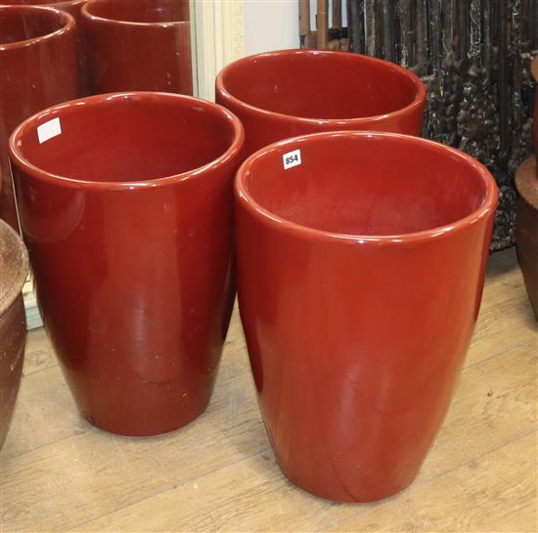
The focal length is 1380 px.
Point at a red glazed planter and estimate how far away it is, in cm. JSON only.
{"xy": [359, 299], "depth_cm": 187.7}
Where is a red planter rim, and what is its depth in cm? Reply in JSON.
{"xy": [366, 239], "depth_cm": 183.9}
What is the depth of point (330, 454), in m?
2.079
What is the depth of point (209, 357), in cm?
225.1
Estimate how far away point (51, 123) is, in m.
2.180
